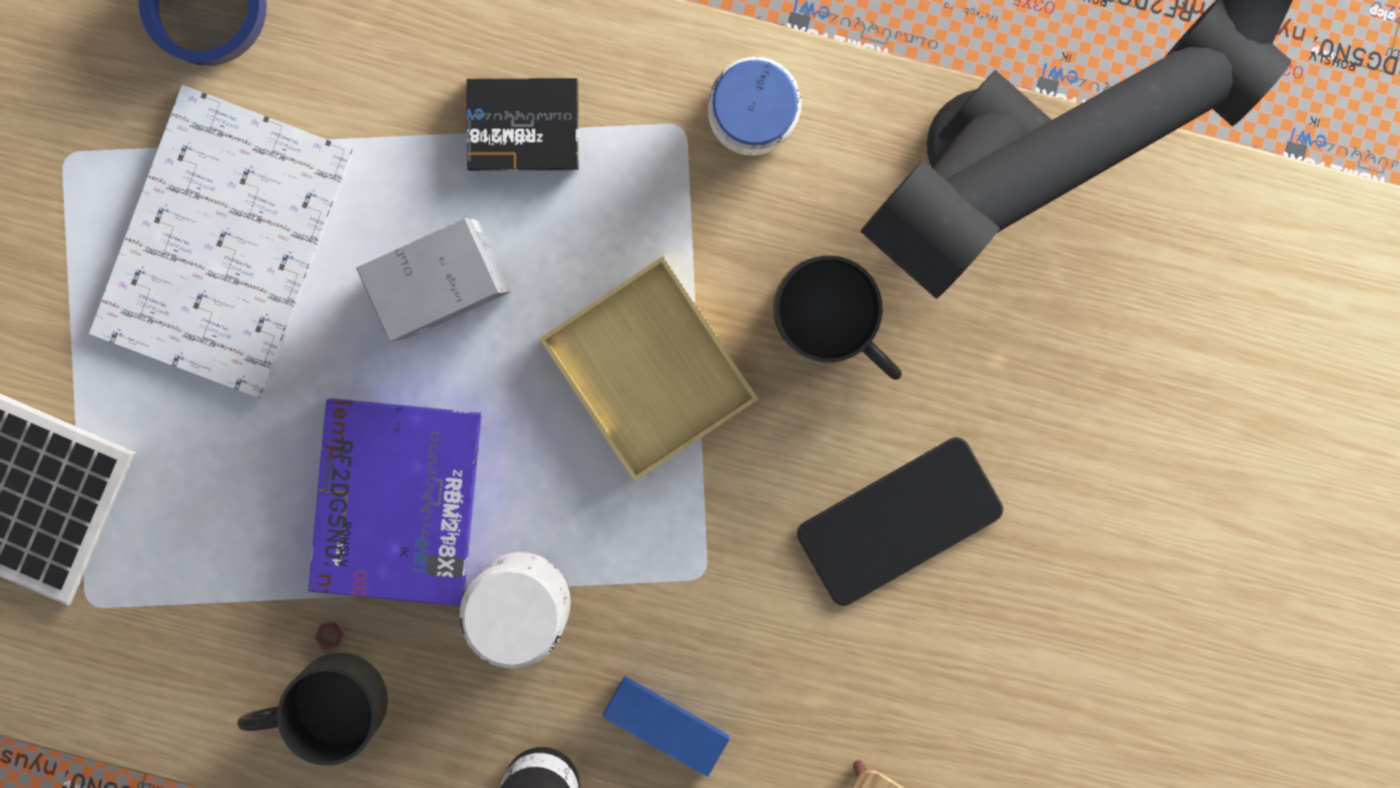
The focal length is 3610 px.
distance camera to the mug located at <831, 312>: 2.82 m.
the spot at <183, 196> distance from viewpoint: 2.81 m.
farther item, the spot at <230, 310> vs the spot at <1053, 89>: The spot at <1053, 89>.
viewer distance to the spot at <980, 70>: 3.45 m.
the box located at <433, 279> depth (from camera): 2.66 m.
